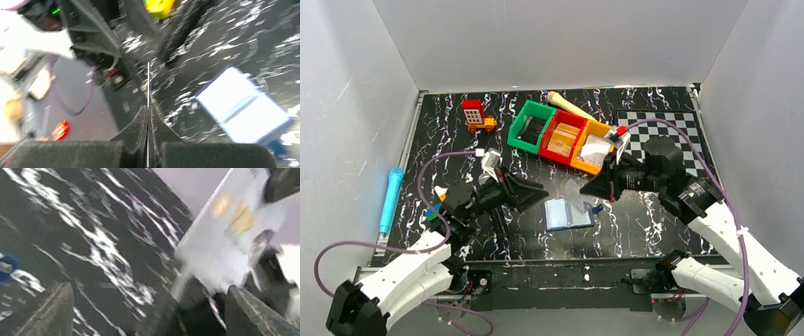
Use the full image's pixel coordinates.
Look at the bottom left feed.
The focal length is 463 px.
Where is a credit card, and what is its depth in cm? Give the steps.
Location: (233, 230)
Edges: (198, 280), (269, 177)
Size in the image = √((269 - 198)² + (280 - 177)²) = 125 px
Actual size ≈ 5.7 cm
Distance = focal length · actual size / size in the image = 463 · 5.7 / 125 = 21.1 cm
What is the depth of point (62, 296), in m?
0.134
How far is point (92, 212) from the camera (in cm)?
58.9
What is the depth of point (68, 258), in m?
0.508
